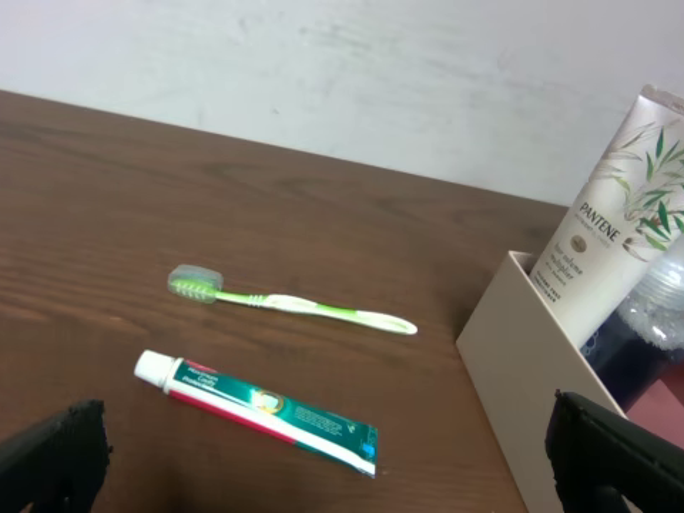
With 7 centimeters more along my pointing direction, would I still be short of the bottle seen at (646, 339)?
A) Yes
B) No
A

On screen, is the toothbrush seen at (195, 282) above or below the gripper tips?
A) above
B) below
A

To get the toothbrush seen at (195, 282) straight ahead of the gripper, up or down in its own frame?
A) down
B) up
A

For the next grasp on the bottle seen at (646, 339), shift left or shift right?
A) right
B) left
A

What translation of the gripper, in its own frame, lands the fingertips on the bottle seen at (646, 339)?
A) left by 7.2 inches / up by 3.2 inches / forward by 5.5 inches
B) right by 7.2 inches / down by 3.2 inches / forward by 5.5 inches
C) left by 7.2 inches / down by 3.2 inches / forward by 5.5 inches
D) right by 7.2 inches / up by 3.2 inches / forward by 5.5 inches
B

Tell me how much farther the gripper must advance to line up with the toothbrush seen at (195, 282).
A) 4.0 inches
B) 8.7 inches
B

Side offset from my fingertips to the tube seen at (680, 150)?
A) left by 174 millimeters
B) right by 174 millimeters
B

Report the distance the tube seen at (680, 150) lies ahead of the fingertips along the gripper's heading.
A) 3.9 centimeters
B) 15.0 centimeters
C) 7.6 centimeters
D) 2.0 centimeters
B

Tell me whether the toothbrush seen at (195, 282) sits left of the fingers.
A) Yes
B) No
A

